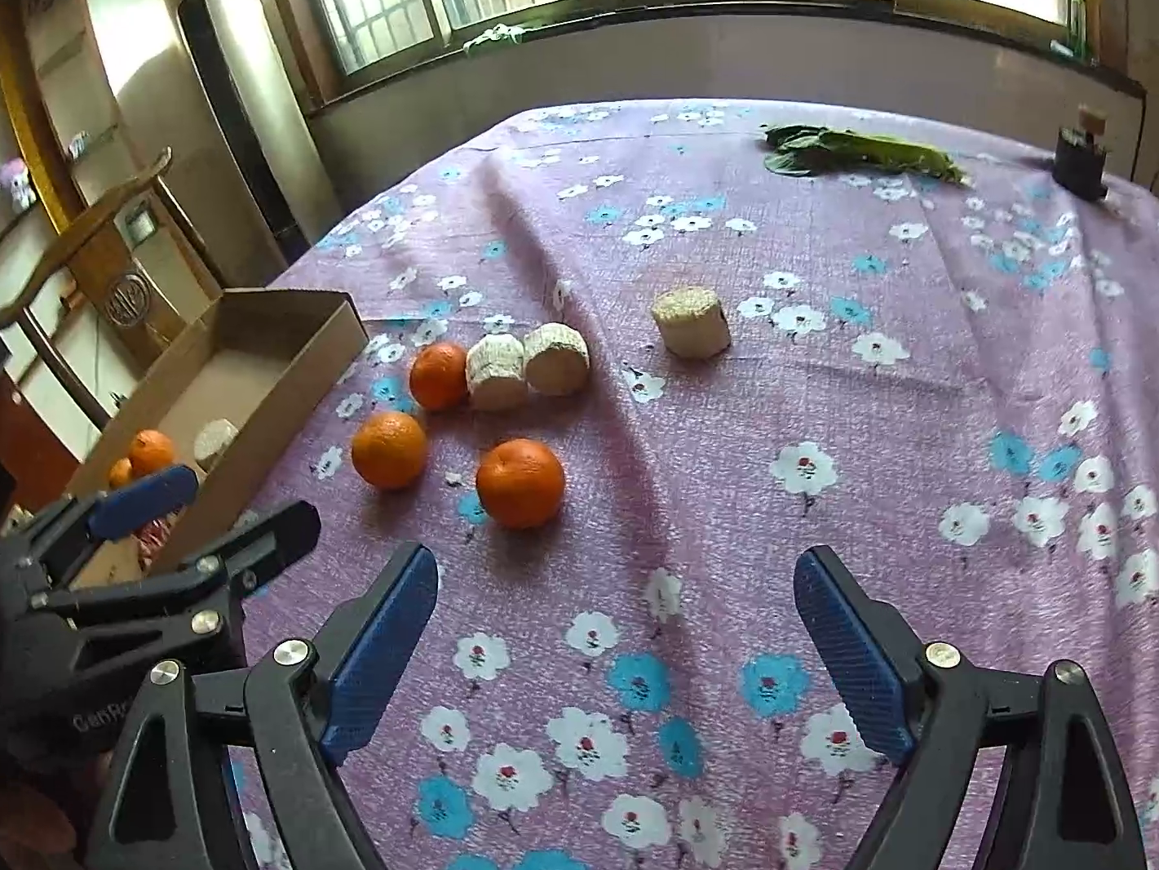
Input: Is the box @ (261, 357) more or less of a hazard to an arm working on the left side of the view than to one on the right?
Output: more
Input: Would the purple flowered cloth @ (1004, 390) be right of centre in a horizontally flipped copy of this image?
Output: no
